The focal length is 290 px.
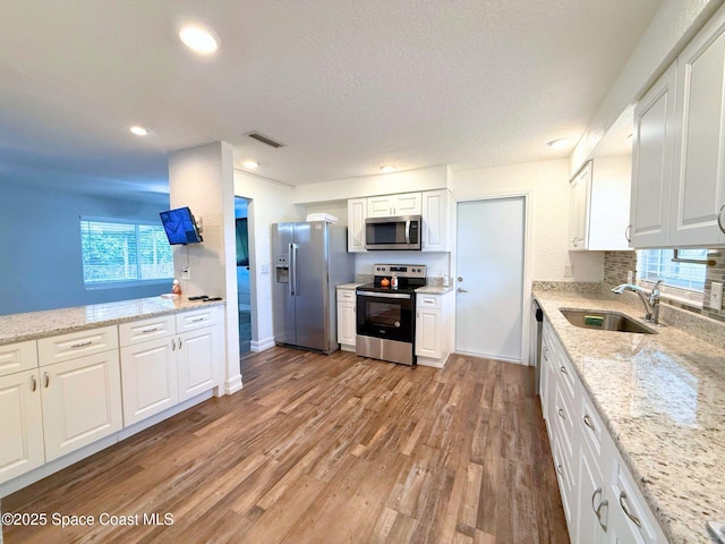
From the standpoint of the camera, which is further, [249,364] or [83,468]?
[249,364]

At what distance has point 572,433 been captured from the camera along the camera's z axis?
133cm

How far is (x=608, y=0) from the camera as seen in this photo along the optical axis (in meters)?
1.21

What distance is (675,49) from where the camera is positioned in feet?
3.71

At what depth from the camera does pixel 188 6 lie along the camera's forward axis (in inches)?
48.8

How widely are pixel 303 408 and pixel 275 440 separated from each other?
438 mm

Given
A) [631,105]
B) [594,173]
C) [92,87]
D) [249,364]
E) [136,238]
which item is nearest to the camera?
[631,105]

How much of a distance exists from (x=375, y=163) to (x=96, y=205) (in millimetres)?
5348

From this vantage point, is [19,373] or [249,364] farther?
[249,364]

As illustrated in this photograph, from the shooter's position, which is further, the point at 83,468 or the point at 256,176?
the point at 256,176

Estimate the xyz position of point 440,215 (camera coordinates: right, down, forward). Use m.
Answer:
(0.95, -0.69, 3.52)

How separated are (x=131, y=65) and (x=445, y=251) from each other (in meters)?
3.17

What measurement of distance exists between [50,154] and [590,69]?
4836 mm

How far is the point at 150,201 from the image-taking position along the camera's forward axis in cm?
602

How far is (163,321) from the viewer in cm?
231

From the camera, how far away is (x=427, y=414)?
8.05ft

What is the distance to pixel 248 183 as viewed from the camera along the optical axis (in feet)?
12.5

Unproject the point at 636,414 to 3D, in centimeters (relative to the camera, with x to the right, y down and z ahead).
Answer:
(80, 42, 84)

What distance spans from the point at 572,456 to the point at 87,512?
8.12ft

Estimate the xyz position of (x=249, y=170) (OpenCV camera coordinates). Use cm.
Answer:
(-145, -130, 369)

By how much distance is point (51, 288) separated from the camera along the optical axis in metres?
4.68

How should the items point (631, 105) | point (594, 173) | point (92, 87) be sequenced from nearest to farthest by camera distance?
point (631, 105)
point (92, 87)
point (594, 173)

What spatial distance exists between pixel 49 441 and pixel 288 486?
1.47 m
